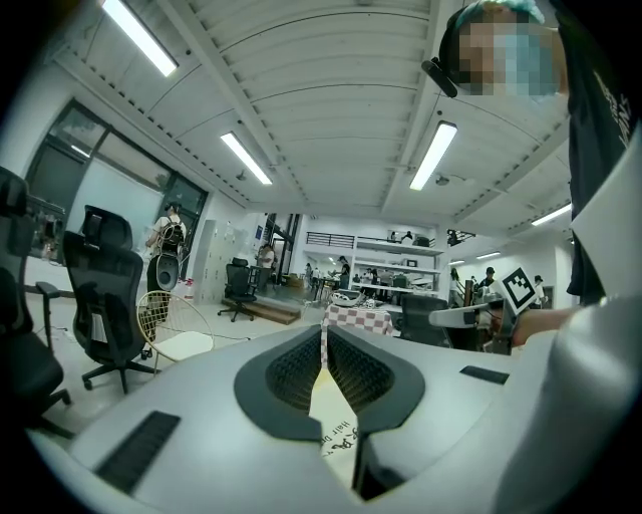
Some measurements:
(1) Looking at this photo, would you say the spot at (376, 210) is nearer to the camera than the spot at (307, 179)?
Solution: No.
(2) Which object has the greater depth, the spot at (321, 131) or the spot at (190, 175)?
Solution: The spot at (190, 175).
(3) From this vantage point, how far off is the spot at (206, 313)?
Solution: 2.25 m.
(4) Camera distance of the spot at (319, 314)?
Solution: 3.60 m.
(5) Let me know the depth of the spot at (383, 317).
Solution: 1.35 m.
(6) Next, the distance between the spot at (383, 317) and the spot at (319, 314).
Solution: 2.52 m.
